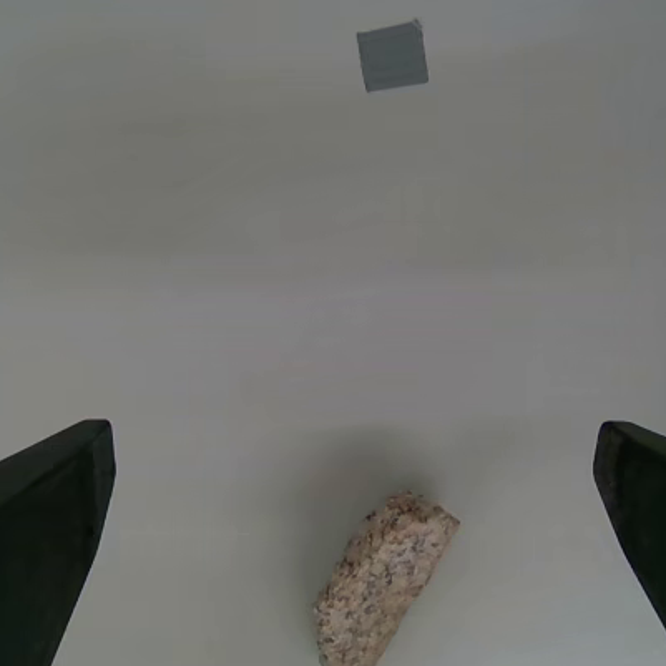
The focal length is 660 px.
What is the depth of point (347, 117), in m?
0.237
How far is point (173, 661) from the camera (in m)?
0.231
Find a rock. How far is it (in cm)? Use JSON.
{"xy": [391, 558], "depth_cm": 19.2}
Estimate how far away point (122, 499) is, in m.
0.237
